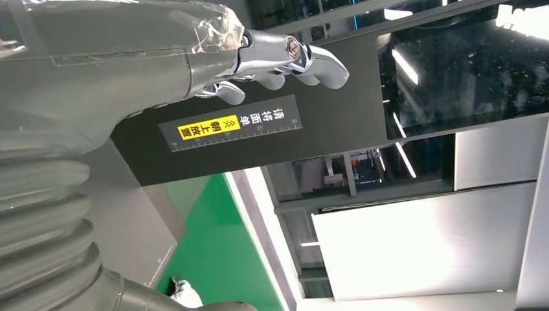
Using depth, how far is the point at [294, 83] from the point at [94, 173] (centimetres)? 29.8 centimetres
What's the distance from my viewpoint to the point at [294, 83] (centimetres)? 33.0 centimetres
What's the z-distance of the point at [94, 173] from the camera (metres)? 0.382 metres
